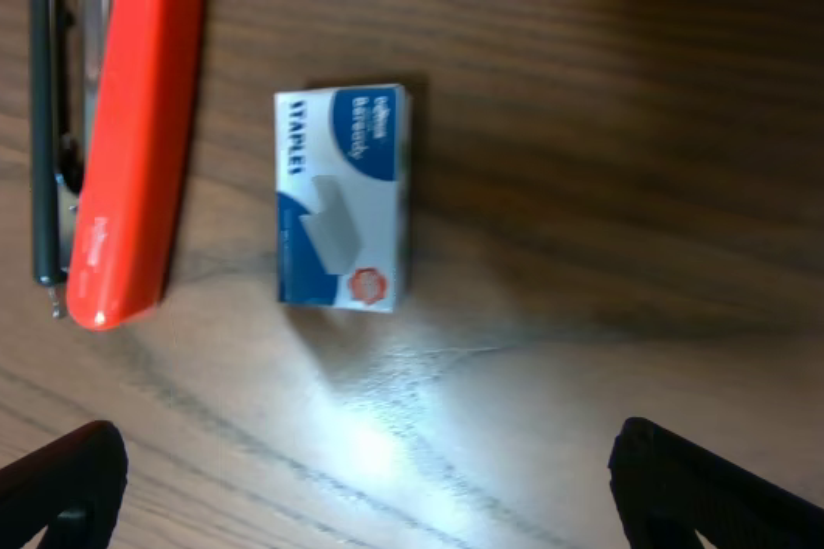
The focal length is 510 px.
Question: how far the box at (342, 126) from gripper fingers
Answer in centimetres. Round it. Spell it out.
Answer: seven centimetres

